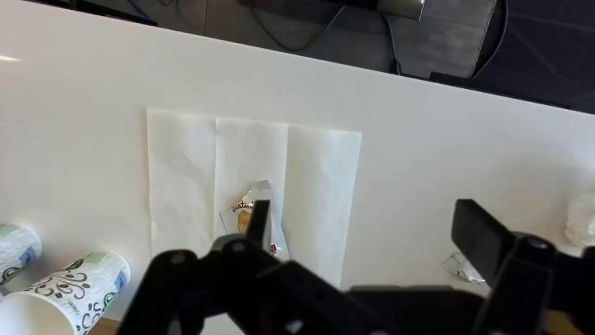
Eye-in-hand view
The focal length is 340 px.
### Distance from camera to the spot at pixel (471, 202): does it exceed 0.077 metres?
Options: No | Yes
Yes

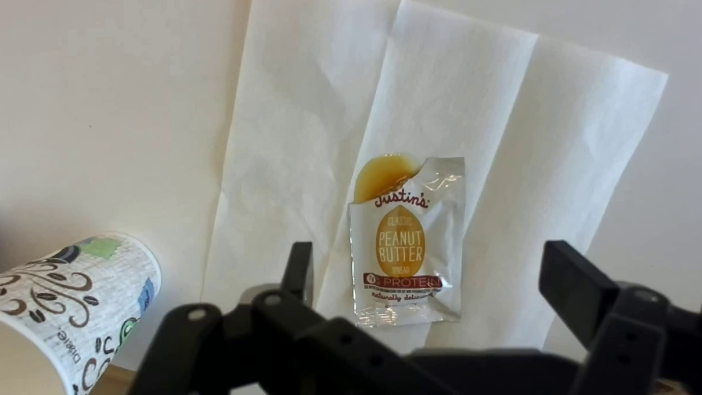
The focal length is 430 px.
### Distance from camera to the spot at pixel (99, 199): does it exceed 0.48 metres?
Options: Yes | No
No

